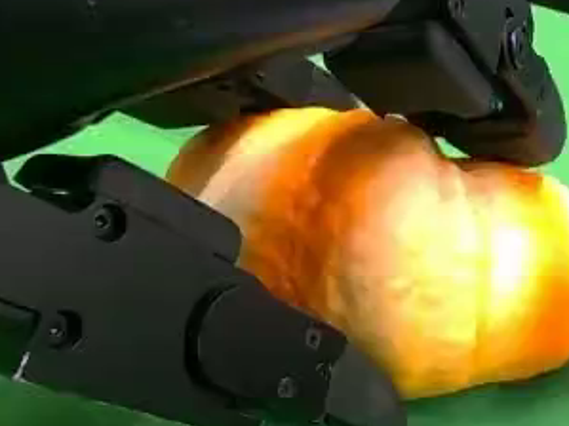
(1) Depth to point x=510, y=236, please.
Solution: 14.0 centimeters.
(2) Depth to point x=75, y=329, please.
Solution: 9.0 centimeters.
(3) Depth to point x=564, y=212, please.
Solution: 14.9 centimeters.
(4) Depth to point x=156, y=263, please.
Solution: 9.6 centimeters.
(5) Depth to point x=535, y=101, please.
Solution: 13.7 centimeters.
